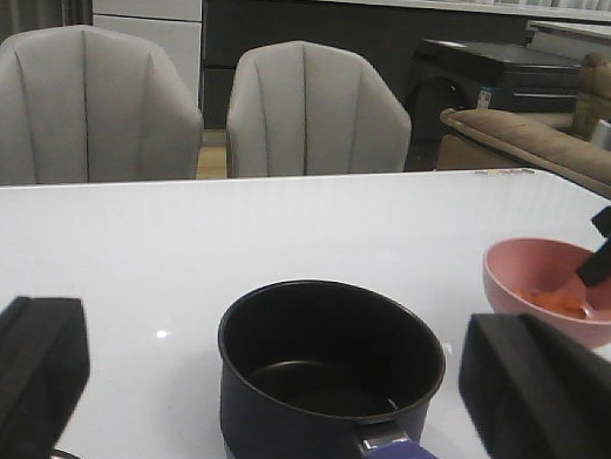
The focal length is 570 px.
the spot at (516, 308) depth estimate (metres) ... 0.492
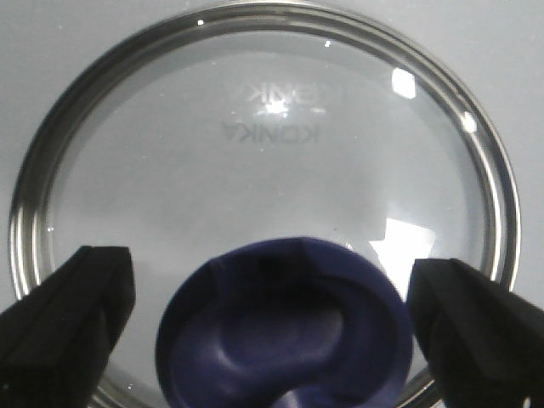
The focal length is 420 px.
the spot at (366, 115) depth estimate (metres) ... 0.147
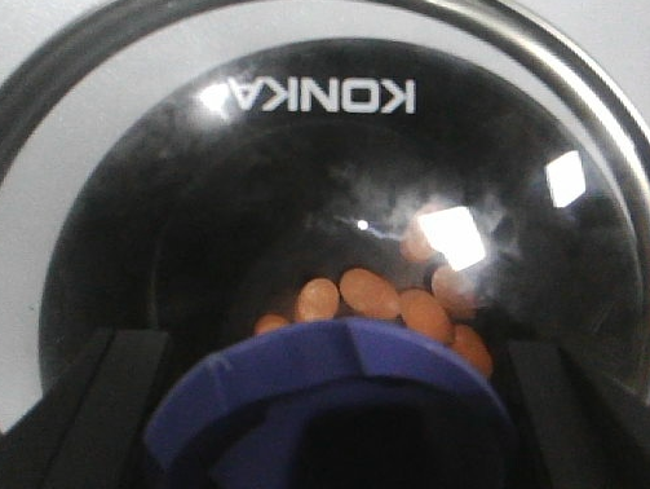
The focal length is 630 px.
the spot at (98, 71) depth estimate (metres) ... 0.261
